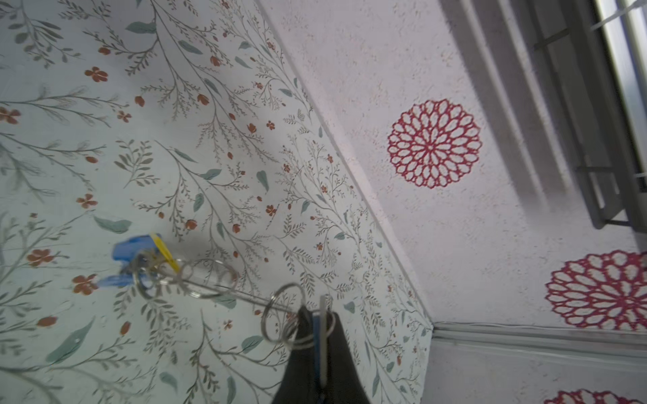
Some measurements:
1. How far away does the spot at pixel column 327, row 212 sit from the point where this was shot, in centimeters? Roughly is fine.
43 centimeters
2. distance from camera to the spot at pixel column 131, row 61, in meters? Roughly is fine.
0.26 meters
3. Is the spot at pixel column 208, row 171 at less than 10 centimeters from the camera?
no
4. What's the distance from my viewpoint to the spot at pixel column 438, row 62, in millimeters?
393 millimeters
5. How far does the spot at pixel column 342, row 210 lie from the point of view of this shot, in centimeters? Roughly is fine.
47 centimeters
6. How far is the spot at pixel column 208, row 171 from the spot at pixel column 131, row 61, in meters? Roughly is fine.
0.14 meters
